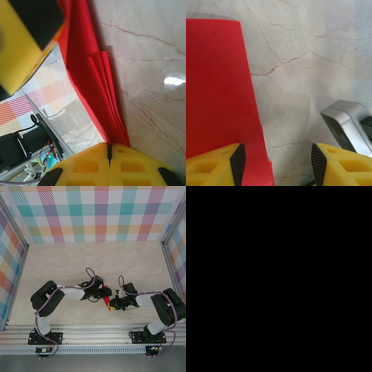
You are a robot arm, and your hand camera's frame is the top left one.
### How far is the red paper plane at (96,89) from the tool's pointing line, up or down, in the wrist camera image? Measure in cm.
4.0 centimeters up.

### Estimate the camera's range to the red paper plane at (96,89). Measure in cm.
It's about 7.7 centimeters away.

### The red paper plane at (96,89) sideways from the fingers: how far? Measure in cm.
Maybe 0.7 centimeters left.

